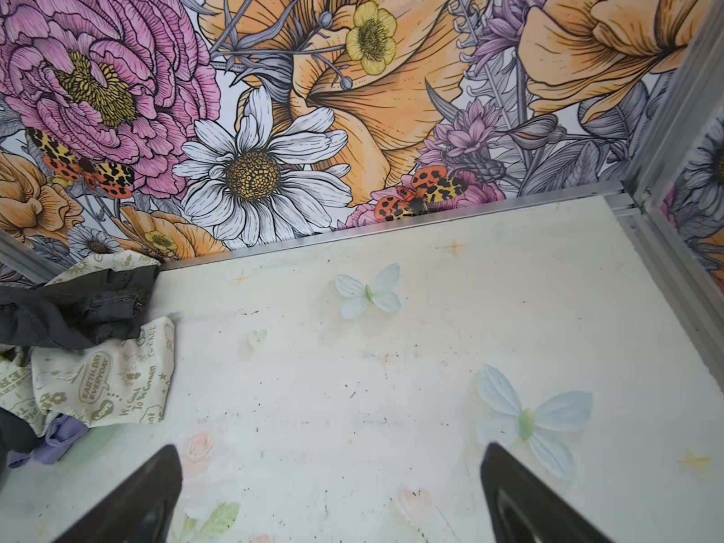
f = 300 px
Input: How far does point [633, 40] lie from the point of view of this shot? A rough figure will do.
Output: The camera is 15 in from point [633, 40].
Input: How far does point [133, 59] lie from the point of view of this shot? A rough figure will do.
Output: The camera is 15 in from point [133, 59].
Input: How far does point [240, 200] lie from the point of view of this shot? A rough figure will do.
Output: The camera is 21 in from point [240, 200].
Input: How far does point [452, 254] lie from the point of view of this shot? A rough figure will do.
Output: The camera is 19 in from point [452, 254].
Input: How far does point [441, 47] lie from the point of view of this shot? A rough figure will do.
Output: The camera is 15 in from point [441, 47].
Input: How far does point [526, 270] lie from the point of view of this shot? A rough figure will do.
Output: The camera is 17 in from point [526, 270].
